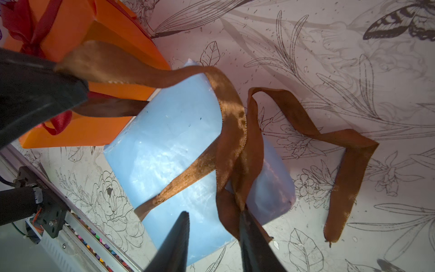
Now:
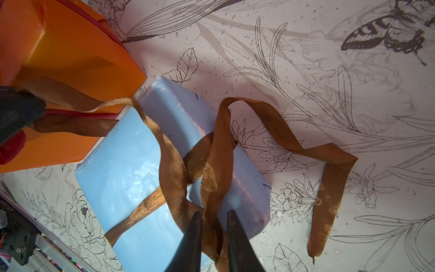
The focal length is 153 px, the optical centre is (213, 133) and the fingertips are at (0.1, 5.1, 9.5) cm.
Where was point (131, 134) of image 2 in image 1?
[161, 116]
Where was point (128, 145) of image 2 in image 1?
[157, 127]
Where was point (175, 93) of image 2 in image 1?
[206, 77]
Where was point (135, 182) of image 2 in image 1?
[165, 162]
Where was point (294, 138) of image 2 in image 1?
[313, 125]
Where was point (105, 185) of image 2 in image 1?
[134, 164]
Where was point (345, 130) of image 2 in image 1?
[366, 117]
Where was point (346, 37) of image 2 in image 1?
[369, 27]
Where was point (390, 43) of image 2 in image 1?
[415, 31]
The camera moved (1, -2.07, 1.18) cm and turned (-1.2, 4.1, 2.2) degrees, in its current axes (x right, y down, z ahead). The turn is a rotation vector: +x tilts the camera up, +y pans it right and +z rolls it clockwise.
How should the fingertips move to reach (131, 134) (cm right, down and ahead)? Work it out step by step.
In image 1: (161, 116)
Lens distortion: small, but non-square pixels can throw off triangulation
Depth by eye ≈ 12.9 cm
Right of the camera = (x − centre x) × depth / focal length = (131 − 213) × 12.9 / 153 = -6.9 cm
Down from the camera = (y − centre y) × depth / focal length = (134 − 133) × 12.9 / 153 = 0.1 cm
From the fingertips = (right, down, depth) − fingertips = (-6.9, 0.1, 12.9) − (0.1, 5.1, 9.5) = (-7.0, -5.0, 3.4) cm
Would closing now pinch that exact spot? no
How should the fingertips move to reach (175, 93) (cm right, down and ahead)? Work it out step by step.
In image 1: (206, 77)
Lens distortion: small, but non-square pixels can throw off triangulation
Depth by eye ≈ 12.3 cm
Right of the camera ≈ -3.1 cm
Down from the camera ≈ -3.0 cm
From the fingertips = (right, down, depth) − fingertips = (-3.1, -3.0, 12.3) − (0.1, 5.1, 9.5) = (-3.2, -8.1, 2.8) cm
Would closing now pinch that exact spot? no
